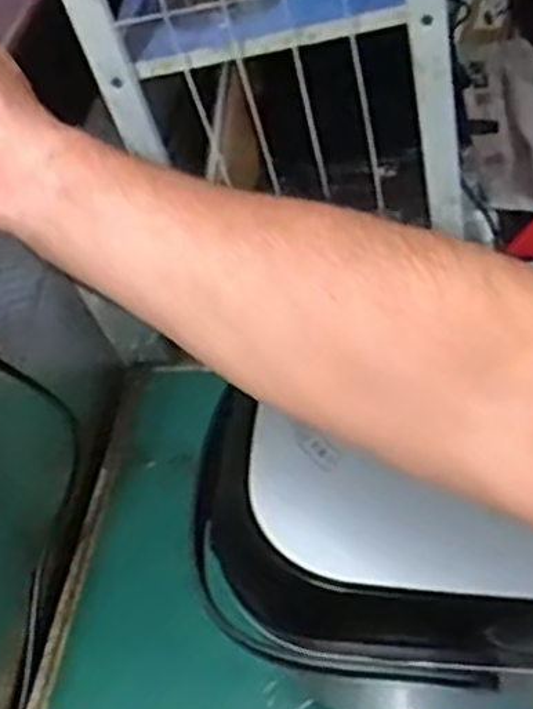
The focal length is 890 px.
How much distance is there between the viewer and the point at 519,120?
156.0 centimetres

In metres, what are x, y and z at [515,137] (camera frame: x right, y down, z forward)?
(0.436, -0.380, 1.575)

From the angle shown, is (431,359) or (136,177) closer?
(431,359)

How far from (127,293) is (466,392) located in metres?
0.161

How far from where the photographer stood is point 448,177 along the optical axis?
0.860 meters

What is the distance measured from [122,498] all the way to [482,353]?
0.659 m

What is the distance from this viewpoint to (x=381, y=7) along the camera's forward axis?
763 mm

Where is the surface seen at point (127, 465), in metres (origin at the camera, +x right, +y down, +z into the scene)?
(-0.144, 0.116, 0.921)

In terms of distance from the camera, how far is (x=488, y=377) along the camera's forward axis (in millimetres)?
302

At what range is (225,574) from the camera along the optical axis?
1.881 ft

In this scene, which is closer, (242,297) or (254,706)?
(242,297)

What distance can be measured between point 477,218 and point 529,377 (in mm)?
876

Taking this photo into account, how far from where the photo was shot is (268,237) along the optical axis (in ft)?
1.148

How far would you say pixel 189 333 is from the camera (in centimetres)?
38.1

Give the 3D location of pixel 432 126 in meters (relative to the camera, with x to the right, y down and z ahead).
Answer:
(0.151, -0.207, 0.818)

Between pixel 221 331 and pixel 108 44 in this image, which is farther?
pixel 108 44

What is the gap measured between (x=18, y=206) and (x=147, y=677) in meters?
0.524

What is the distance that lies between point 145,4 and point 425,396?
0.623 meters

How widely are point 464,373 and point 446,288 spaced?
0.098 ft

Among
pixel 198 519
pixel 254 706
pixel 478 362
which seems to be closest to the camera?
pixel 478 362

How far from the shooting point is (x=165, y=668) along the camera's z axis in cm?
79.7

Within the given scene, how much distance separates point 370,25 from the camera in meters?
0.741

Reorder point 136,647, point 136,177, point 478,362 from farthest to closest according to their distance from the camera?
point 136,647
point 136,177
point 478,362
